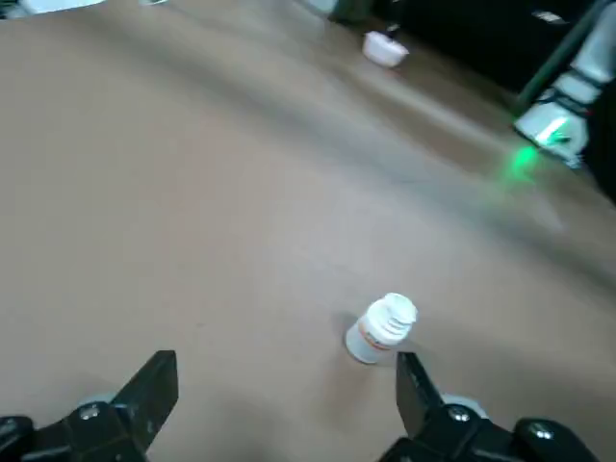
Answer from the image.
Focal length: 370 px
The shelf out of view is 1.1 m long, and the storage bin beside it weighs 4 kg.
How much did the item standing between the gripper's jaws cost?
I can't tell its price from the photo.
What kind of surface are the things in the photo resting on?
A plain tan or beige surface
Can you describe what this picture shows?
A small white bottle stands on a tan surface near two black gripper fingers, with a green light glowing on some equipment at the upper right.
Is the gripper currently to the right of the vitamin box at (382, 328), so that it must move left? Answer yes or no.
no
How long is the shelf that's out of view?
1.1 m
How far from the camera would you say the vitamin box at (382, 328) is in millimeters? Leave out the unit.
269
